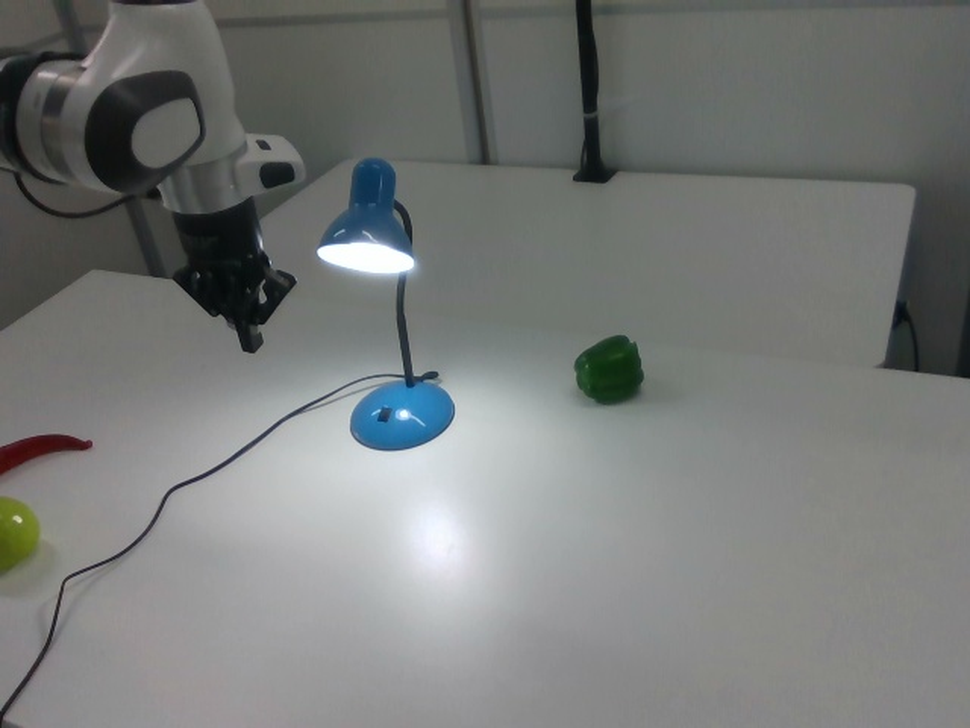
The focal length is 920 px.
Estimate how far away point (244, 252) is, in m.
0.87
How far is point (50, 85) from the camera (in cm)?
69.8
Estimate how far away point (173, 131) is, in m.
0.72
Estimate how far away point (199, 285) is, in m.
0.93
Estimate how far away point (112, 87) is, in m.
0.69
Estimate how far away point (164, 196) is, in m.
0.82
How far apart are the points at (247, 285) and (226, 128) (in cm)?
16.3
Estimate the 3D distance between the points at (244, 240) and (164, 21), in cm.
20.9
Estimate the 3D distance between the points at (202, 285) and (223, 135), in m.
0.19
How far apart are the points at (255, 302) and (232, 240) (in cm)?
10.0
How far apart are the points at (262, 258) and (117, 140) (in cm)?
22.2
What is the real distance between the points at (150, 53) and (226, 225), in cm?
17.1
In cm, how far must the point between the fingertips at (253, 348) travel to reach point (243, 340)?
2.1
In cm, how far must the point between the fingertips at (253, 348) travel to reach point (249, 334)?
2.8
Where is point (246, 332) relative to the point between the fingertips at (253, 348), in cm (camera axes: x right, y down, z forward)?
-0.1, -1.5, -2.7
